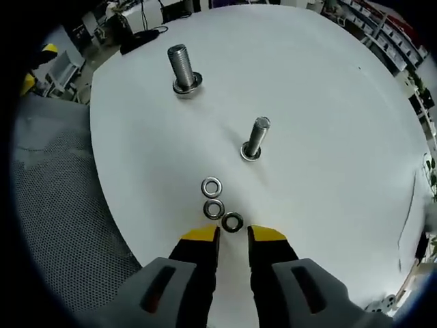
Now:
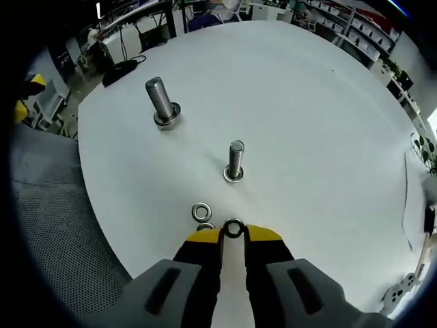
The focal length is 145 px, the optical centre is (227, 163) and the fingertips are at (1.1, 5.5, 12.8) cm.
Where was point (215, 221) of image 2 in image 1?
[225, 198]
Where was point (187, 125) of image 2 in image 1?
[206, 96]
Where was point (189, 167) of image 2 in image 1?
[205, 139]
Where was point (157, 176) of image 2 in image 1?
[170, 146]
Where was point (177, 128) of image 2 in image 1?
[196, 98]
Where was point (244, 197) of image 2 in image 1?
[258, 178]
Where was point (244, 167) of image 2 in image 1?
[263, 146]
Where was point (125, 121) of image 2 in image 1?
[142, 89]
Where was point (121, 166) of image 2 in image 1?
[133, 133]
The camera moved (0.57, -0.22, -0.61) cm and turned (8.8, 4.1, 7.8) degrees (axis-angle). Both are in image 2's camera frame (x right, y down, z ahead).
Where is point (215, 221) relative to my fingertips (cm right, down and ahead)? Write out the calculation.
In image 1: (225, 198)
Lens distortion: small
With the camera's turn undone = (225, 198) rotated by (-8.8, -4.1, -7.8) degrees = (221, 223)
Parallax in x = 221 - 215 = 6 px, too small to triangulate
Depth: about 12.8 cm
Right of the camera: about -1.1 cm
Down from the camera: about 5.4 cm
Offset = (right, down, depth) - fingertips = (-1.1, 5.4, 12.8) - (1.1, 5.5, 12.8) = (-2.2, -0.1, 0.0) cm
Between the fingers? maybe
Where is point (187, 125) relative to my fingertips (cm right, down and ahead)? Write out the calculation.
In image 1: (206, 96)
Lens distortion: small
With the camera's turn undone = (206, 96) rotated by (-8.8, -4.1, -7.8) degrees = (190, 125)
Parallax in x = 190 - 187 = 3 px, too small to triangulate
Depth: about 17.1 cm
Right of the camera: about -5.0 cm
Down from the camera: about -4.7 cm
Offset = (right, down, depth) - fingertips = (-5.0, -4.7, 17.1) - (1.1, 5.5, 12.8) = (-6.1, -10.2, 4.3) cm
Between the fingers? no
